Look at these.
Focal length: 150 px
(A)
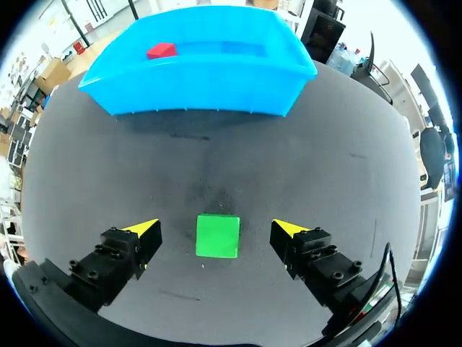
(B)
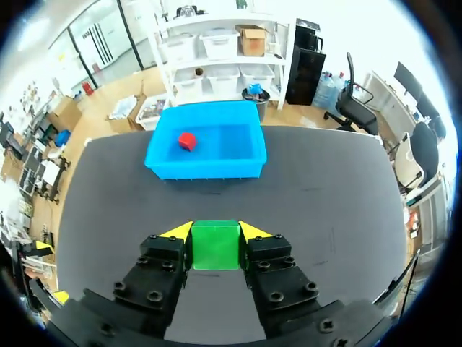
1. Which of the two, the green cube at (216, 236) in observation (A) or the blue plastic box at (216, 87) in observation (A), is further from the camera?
the blue plastic box
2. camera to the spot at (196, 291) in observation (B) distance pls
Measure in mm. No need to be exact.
206 mm
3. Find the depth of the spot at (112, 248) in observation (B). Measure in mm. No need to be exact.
242 mm
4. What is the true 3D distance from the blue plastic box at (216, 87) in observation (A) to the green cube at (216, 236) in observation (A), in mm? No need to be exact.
115 mm
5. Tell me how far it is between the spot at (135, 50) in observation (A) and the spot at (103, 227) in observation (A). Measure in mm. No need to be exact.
255 mm
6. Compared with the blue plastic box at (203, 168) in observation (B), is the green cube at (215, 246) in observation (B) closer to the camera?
yes
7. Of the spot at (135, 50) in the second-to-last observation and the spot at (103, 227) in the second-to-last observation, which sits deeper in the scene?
the spot at (135, 50) in the second-to-last observation
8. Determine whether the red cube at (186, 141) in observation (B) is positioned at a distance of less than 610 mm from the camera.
yes
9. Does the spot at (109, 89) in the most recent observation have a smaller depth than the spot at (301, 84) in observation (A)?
no
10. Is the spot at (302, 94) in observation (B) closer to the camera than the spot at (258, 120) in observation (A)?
no
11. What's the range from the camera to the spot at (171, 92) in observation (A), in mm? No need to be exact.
122 mm
